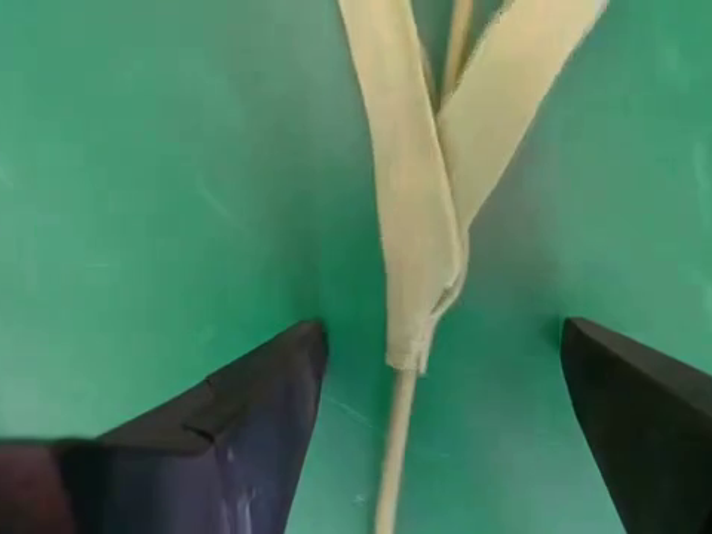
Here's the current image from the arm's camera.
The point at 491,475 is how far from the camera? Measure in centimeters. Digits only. 11.5
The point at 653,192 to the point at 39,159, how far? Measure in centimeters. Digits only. 14.1
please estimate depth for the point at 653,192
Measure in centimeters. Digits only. 10.4
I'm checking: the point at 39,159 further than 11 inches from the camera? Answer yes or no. No
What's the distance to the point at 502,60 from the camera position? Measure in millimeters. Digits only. 98
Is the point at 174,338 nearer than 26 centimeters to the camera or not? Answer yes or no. Yes
